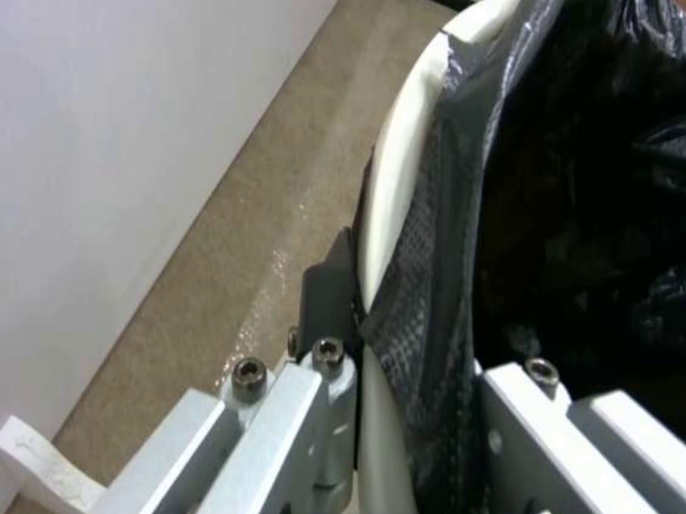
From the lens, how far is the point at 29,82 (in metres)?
0.293

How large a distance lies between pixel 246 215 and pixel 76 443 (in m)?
0.366

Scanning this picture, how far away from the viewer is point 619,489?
62 millimetres

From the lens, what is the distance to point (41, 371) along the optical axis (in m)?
0.381

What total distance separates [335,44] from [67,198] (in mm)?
907

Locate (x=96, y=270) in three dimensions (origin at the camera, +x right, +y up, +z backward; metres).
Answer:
(-0.273, -0.011, -0.426)

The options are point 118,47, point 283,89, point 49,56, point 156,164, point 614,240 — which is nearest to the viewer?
point 614,240

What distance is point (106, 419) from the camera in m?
0.464

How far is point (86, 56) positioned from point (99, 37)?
2.0 cm

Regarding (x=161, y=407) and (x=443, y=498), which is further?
(x=161, y=407)

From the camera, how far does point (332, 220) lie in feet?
2.523

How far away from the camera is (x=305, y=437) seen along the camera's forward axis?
0.080 meters

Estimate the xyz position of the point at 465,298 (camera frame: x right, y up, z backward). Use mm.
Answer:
(29, -7, -96)

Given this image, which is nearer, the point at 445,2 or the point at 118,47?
the point at 118,47

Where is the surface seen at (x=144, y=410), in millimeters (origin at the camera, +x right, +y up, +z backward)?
(-250, -144, -485)

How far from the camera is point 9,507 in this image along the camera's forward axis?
0.389 metres

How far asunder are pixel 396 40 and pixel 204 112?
0.859 m

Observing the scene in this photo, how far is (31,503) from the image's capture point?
0.397 metres

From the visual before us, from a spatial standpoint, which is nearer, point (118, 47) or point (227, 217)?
point (118, 47)

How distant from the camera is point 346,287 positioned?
0.382 ft

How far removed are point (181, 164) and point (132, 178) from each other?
10.7 cm

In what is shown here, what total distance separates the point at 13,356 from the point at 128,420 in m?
0.159

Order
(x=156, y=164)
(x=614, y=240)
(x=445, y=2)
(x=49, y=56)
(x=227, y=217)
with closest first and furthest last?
(x=614, y=240), (x=49, y=56), (x=156, y=164), (x=227, y=217), (x=445, y=2)
